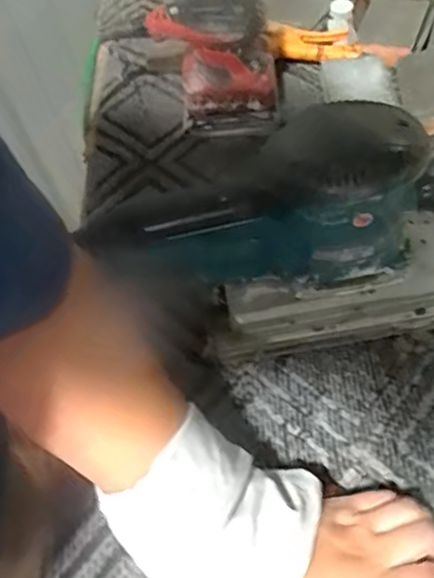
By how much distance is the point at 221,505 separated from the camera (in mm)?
363

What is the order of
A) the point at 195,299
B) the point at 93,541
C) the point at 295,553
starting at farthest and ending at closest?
the point at 195,299
the point at 93,541
the point at 295,553

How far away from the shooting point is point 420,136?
37.7 cm

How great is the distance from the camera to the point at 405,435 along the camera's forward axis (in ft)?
1.518

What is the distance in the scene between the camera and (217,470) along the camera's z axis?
0.367 metres

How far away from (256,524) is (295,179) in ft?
0.678

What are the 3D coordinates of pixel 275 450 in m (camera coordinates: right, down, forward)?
(0.045, 0.121, 0.469)

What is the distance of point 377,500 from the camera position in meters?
0.403

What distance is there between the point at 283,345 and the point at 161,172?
24.7 centimetres

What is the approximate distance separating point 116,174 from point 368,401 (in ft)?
1.165

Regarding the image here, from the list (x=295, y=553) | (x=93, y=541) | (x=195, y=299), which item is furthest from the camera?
(x=195, y=299)

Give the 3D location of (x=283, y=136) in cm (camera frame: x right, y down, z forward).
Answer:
(4.4, -10.1, 39.6)

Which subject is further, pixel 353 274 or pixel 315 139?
pixel 353 274

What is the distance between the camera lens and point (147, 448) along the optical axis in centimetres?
34.8

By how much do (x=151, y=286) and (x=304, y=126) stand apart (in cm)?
20.9

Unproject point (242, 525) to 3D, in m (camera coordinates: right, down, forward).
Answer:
(0.015, 0.135, 0.366)

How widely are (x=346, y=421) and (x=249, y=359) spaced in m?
0.093

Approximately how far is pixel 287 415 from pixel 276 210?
173 mm

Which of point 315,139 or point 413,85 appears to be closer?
point 315,139

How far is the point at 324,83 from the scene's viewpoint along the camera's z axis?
68.8 cm

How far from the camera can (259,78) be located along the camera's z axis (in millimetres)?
623

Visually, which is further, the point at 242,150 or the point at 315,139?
the point at 242,150

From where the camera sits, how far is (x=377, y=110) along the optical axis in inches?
15.32
